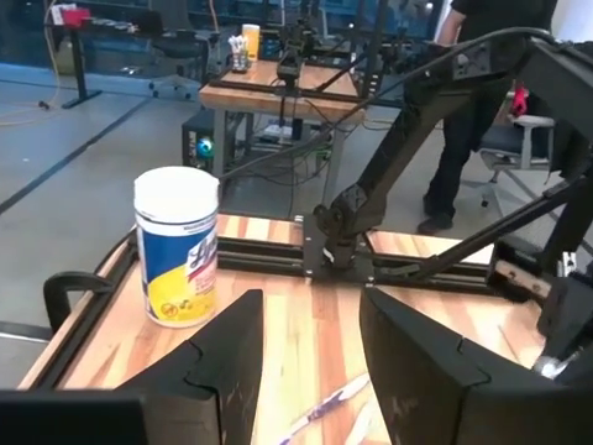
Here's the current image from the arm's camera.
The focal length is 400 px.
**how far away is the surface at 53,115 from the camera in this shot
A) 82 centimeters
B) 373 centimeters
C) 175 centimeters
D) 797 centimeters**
B) 373 centimeters

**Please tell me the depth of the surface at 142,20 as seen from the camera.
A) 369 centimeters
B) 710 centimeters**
A) 369 centimeters

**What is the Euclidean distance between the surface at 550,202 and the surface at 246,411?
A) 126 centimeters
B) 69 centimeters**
B) 69 centimeters

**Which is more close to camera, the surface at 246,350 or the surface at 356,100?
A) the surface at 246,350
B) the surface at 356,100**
A) the surface at 246,350

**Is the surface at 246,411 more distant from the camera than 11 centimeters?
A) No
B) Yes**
A) No

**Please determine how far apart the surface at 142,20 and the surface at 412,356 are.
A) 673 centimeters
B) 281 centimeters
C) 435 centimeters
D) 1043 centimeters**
C) 435 centimeters

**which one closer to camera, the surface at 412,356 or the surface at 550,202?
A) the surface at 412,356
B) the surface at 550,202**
A) the surface at 412,356

